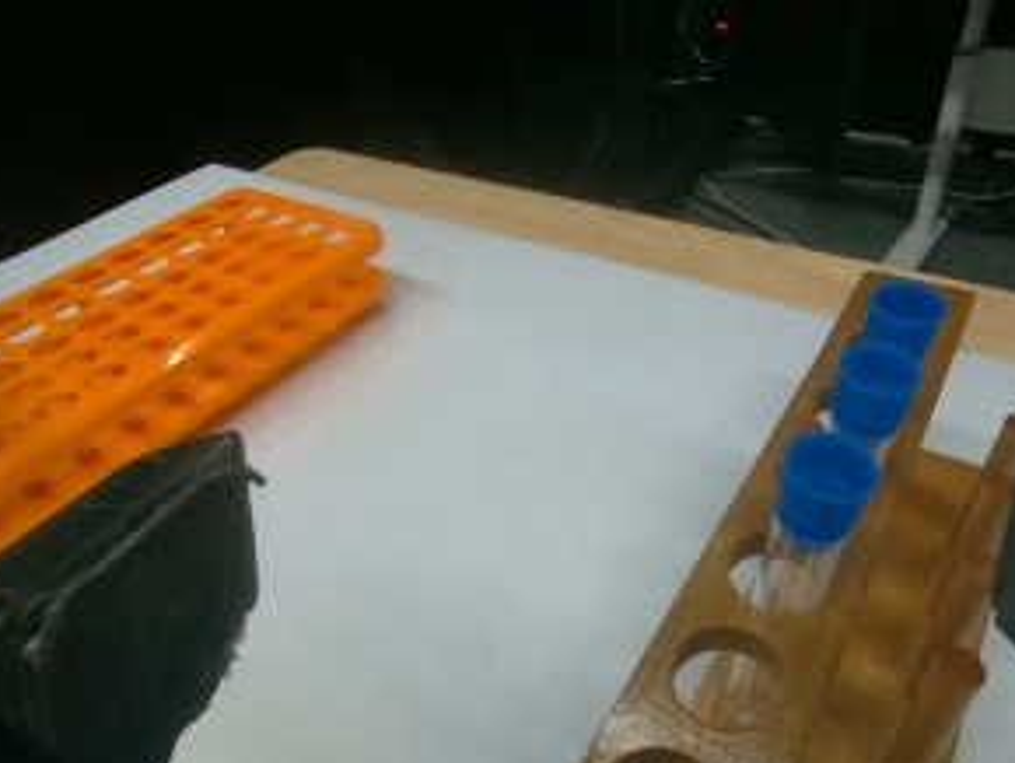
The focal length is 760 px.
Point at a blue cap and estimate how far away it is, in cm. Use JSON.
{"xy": [831, 474], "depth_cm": 13.9}
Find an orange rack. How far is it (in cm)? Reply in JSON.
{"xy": [75, 376], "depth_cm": 31.7}
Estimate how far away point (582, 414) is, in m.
0.342
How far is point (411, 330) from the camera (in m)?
0.407
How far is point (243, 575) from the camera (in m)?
0.077
